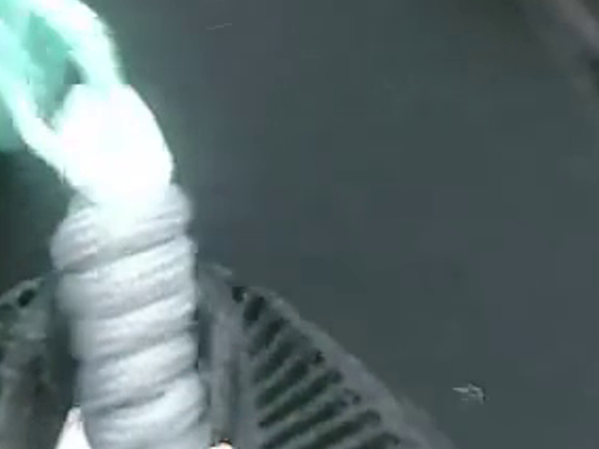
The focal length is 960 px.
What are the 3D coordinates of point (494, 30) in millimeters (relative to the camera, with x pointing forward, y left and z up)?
(473, -93, 94)

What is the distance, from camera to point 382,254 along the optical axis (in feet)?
1.319

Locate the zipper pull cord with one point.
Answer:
[125,209]

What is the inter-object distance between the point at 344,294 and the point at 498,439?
8.3 centimetres

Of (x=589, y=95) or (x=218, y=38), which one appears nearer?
(x=218, y=38)

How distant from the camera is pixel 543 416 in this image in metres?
0.411

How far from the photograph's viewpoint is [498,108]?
0.457 m

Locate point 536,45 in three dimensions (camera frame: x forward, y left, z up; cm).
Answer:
(48.2, -11.5, 8.8)

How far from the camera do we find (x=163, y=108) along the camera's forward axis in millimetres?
379

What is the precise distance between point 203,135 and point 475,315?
0.445ft

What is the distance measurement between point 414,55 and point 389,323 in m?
0.130

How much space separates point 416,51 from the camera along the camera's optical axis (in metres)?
0.447

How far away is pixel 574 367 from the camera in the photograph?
42.6 centimetres

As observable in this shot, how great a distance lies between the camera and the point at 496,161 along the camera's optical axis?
44.5 cm

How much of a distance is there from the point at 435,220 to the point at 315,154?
0.060m

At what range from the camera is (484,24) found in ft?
1.546
